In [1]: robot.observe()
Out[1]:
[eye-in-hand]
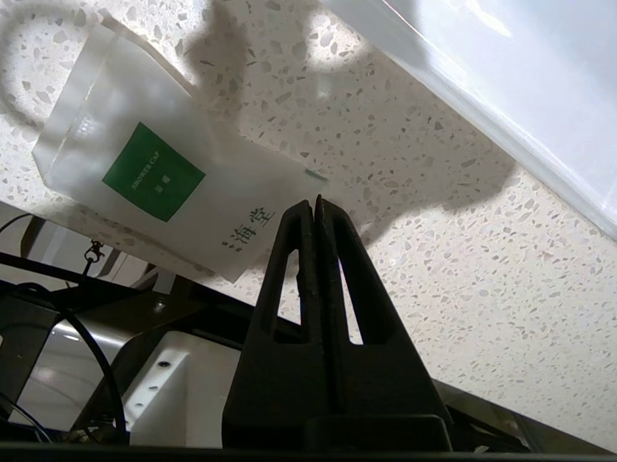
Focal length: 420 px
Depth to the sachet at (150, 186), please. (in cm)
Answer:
~15.0 cm
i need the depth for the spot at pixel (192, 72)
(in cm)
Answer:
~14.6 cm
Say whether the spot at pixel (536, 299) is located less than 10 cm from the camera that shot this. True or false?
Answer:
false
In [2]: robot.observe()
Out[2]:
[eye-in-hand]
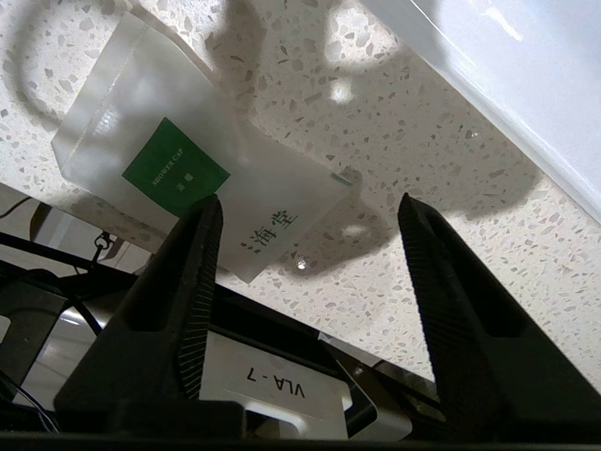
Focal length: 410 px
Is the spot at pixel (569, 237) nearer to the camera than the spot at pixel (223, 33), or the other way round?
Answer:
the spot at pixel (223, 33)
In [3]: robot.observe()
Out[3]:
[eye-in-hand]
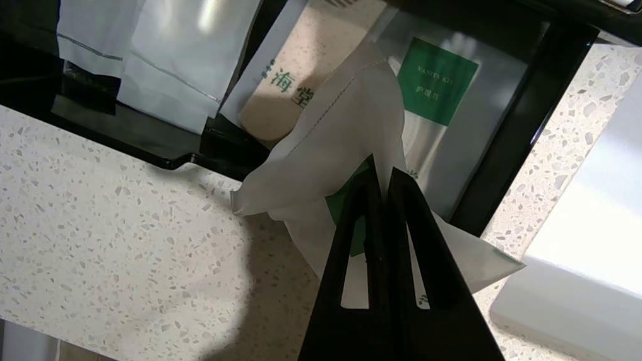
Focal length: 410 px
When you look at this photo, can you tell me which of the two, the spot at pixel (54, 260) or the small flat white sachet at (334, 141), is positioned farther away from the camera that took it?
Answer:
the spot at pixel (54, 260)
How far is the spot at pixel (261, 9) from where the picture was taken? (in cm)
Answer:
~17.9 cm
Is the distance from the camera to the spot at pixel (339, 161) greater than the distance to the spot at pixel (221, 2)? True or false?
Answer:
false
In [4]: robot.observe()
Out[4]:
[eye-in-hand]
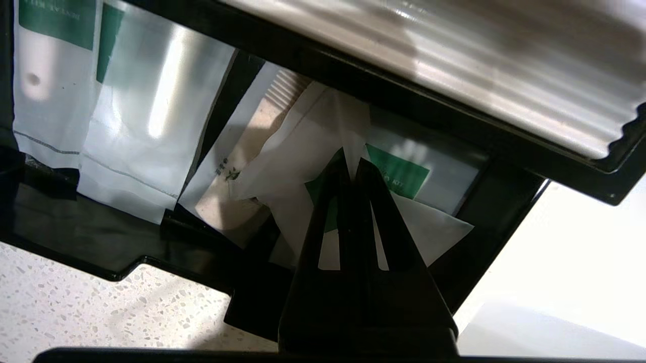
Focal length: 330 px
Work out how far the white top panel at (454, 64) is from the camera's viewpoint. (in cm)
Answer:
~7.9 cm
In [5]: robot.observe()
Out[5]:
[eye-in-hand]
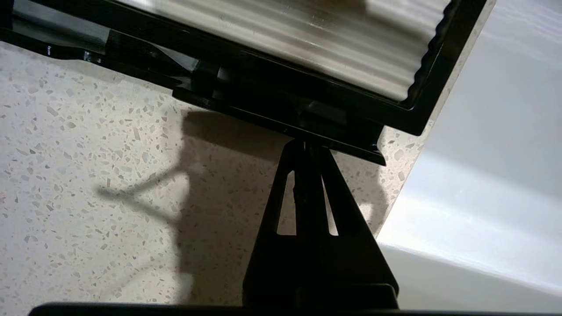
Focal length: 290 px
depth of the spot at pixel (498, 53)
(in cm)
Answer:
~29.2 cm
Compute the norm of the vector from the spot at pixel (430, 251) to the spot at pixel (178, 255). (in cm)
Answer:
~29.3 cm
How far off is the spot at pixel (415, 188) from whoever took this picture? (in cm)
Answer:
~32.9 cm
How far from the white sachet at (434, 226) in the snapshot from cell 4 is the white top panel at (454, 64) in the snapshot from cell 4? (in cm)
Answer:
~7.1 cm
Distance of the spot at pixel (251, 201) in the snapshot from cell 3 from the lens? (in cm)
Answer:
~14.2 cm
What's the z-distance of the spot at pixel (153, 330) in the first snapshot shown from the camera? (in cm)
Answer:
~33.2 cm
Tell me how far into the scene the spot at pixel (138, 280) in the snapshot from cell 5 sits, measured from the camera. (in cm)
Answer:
~20.2 cm
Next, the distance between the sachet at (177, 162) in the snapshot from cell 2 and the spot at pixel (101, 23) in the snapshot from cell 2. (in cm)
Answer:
~4.8 cm
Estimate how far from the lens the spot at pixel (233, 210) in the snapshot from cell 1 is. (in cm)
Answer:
~15.8 cm
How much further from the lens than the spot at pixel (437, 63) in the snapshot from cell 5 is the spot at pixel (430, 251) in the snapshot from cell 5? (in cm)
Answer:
~25.2 cm
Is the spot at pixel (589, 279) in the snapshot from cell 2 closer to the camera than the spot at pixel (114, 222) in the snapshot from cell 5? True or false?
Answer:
false
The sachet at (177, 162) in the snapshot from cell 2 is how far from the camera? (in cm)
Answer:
~13.9 cm
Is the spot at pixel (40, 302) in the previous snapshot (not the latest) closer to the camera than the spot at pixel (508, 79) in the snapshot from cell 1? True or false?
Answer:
true
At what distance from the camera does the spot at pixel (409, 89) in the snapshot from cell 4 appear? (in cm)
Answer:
~8.0 cm
